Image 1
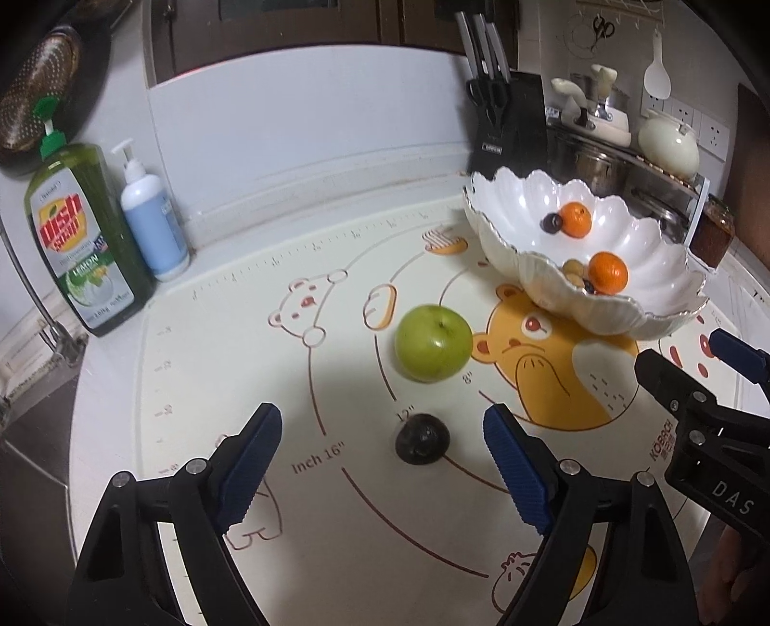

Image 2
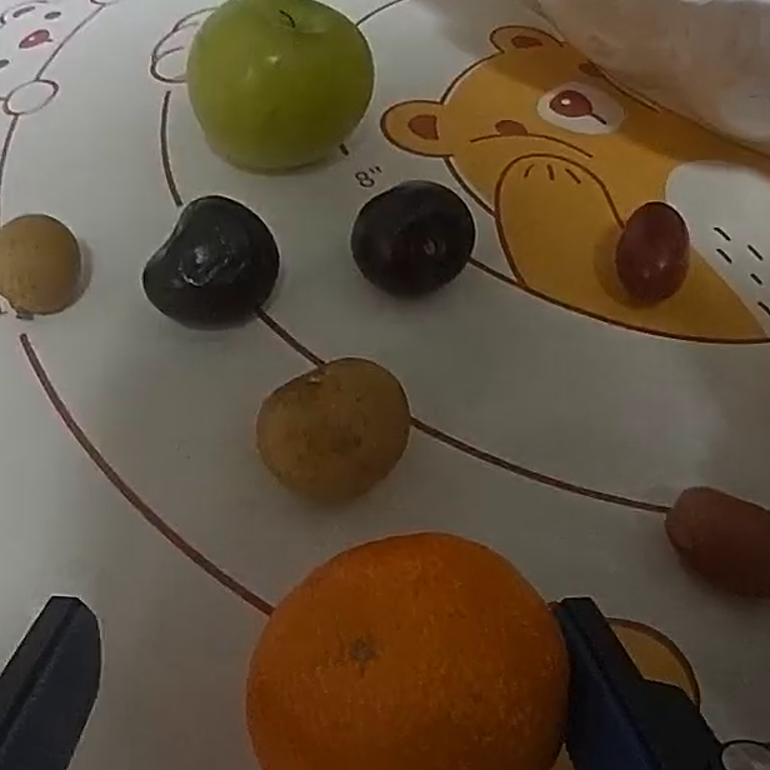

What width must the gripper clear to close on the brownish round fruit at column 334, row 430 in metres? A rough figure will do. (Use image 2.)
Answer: 0.03m
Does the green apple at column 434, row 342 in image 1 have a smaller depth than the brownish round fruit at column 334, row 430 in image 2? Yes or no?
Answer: no
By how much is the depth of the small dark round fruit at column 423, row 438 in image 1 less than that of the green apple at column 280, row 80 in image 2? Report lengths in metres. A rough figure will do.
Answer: 0.03m
